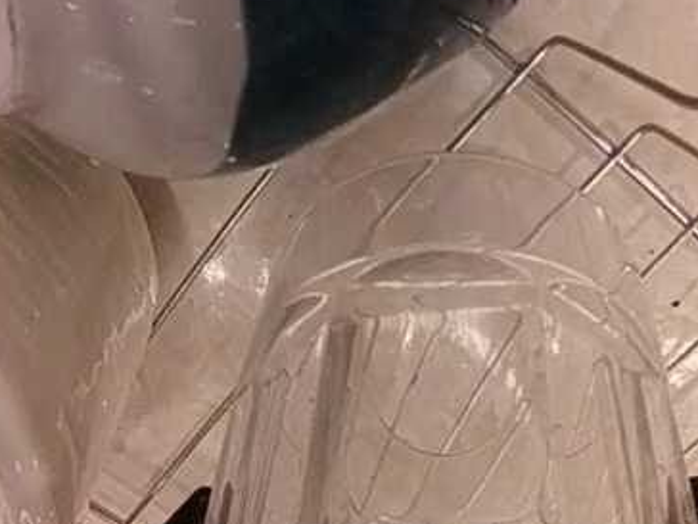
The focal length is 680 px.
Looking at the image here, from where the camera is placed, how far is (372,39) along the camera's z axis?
0.065 metres

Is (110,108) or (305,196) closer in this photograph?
(110,108)

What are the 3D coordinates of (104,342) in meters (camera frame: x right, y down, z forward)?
(-0.048, 0.016, 0.126)

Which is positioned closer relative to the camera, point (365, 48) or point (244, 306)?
point (365, 48)

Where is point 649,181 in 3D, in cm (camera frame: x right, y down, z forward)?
(8.6, -2.2, 18.0)

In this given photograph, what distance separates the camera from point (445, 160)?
178 millimetres

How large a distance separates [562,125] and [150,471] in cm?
18.1

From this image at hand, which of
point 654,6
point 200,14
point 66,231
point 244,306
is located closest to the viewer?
point 200,14

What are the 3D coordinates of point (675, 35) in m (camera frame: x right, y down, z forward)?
(0.089, -0.061, 0.163)

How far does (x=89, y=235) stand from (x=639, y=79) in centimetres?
14.5

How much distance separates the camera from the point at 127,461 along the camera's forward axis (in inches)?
9.10

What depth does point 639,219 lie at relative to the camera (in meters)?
0.185

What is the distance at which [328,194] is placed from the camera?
0.615 ft

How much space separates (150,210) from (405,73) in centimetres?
13.3

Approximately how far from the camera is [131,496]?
0.783 feet

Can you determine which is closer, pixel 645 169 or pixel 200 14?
pixel 200 14

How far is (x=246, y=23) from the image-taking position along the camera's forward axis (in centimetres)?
5.8

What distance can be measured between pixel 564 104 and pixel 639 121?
23 millimetres

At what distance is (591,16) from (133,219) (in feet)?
0.424

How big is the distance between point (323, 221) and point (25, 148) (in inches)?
3.40

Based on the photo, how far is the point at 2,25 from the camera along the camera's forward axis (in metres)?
0.060

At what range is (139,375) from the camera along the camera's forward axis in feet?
0.706

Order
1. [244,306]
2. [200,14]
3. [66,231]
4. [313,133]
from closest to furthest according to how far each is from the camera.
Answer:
[200,14] → [313,133] → [66,231] → [244,306]
